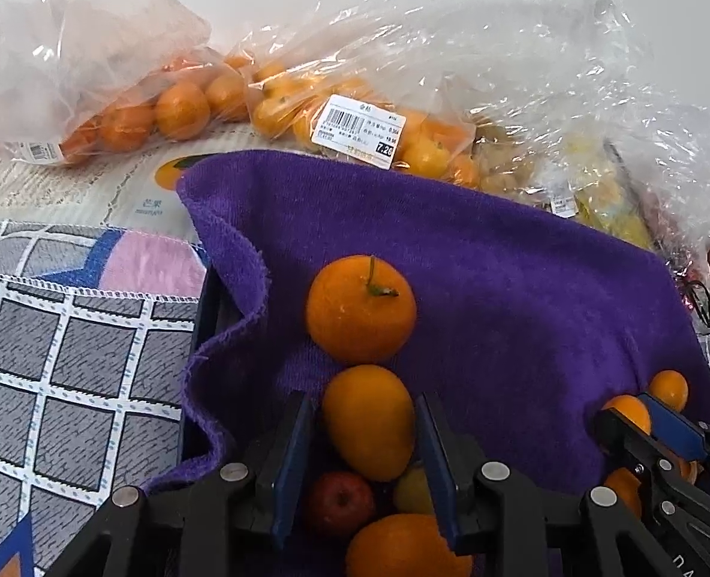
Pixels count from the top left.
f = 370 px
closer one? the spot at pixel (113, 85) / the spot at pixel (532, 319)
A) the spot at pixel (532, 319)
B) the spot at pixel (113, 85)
B
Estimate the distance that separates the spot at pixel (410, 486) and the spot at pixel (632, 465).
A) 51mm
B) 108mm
B
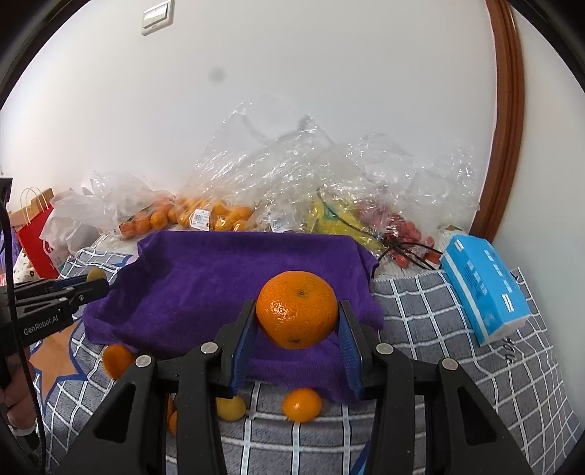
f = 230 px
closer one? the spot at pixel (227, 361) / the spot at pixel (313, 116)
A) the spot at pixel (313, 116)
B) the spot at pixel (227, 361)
B
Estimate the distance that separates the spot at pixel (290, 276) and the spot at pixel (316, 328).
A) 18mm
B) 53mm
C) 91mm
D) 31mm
D
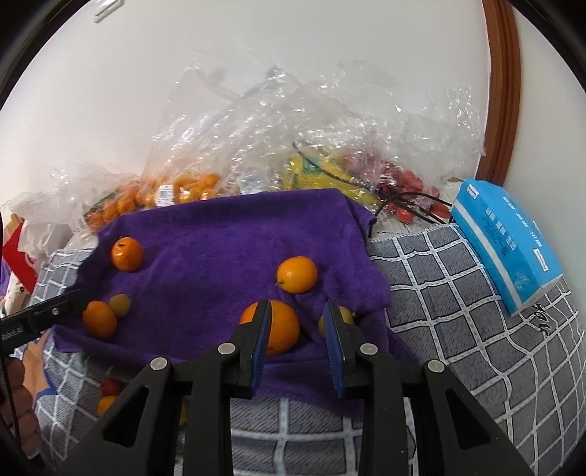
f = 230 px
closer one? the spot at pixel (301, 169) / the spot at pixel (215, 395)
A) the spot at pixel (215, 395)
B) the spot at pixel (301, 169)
A
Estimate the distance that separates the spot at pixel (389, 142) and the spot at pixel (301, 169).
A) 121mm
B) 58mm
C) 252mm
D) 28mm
A
